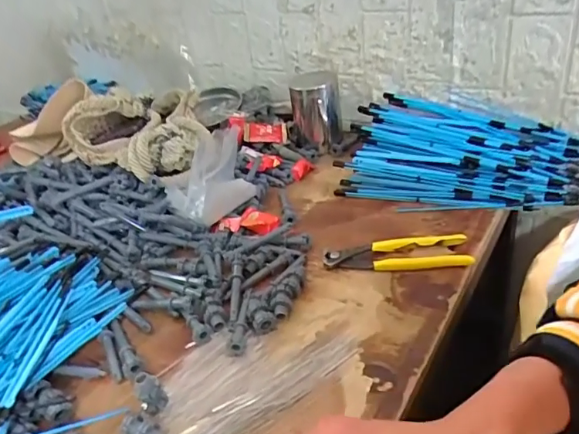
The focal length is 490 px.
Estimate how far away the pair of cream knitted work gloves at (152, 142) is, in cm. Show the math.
Edges: (62, 129), (209, 134)
Physical size parallel to the image plane: about 22.5 cm
Size in pixels = sqrt((209 - 62)^2 + (134 - 129)^2) = 147 px
Depth = focal length * physical size / size in pixels = 490 * 22.5 / 147 = 75.0 cm
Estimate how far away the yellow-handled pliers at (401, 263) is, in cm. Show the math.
Edges: (323, 264), (471, 255)
Physical size parallel to the image plane: about 17.1 cm
Size in pixels = sqrt((471 - 323)^2 + (264 - 255)^2) = 148 px
Depth = focal length * physical size / size in pixels = 490 * 17.1 / 148 = 56.6 cm
